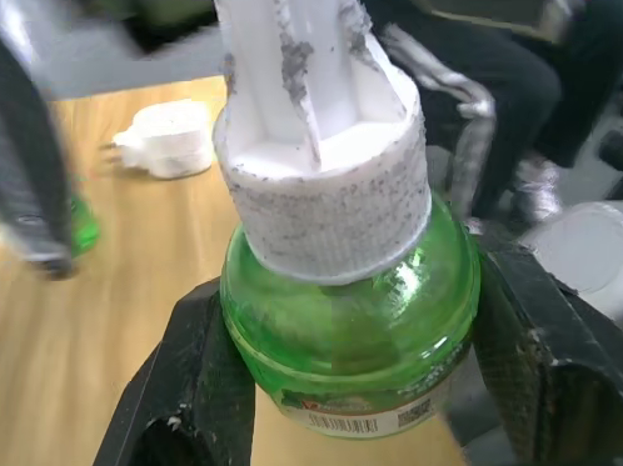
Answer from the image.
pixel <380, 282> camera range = 0.07 metres
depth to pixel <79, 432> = 0.21 metres
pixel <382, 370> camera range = 0.07 metres
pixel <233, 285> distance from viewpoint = 0.07 metres
